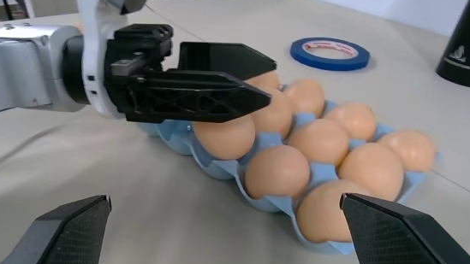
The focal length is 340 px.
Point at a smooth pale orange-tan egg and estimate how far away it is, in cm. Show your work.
Pixel: (278, 171)
Opposite edges: (244, 173), (309, 170)
Size in pixels = √((309 - 244)² + (173 - 170)²) = 65 px
Real size ≈ 4.3 cm
Depth = focal length · real size / size in pixels = 340 · 4.3 / 65 = 22.5 cm
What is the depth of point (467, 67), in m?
0.42
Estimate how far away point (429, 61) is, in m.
0.50
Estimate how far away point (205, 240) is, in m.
0.23
